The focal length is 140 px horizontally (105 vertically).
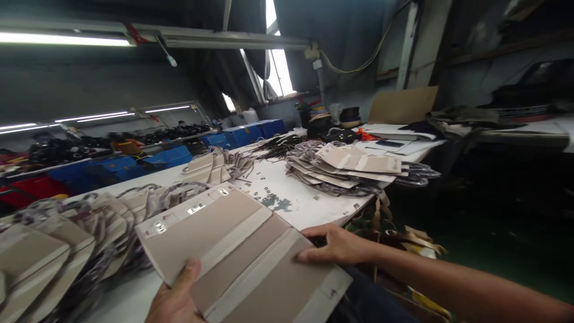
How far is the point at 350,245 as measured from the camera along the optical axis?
24.8cm

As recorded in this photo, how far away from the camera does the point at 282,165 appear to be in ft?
3.352

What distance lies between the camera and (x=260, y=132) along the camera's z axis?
266.8cm

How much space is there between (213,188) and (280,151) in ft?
3.299

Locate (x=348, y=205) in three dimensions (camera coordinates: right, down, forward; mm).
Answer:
(212, 217, 536)

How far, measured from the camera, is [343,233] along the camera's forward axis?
10.47 inches

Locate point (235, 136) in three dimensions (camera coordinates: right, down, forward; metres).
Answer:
(-1.028, -0.613, 2.521)

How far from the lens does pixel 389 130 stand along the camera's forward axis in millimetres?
1173

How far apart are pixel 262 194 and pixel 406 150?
3.098 feet

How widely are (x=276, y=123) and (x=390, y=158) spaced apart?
8.129 ft

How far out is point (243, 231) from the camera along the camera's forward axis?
0.862ft

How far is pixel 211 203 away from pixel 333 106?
5.818 feet

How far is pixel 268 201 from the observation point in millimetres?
659

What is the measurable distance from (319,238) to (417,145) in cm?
106.1

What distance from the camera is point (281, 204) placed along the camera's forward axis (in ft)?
2.021

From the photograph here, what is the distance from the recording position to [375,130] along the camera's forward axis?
4.065 feet

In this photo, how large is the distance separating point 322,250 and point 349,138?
3.745ft

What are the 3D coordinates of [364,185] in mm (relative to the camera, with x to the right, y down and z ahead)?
(307, 131, 607)
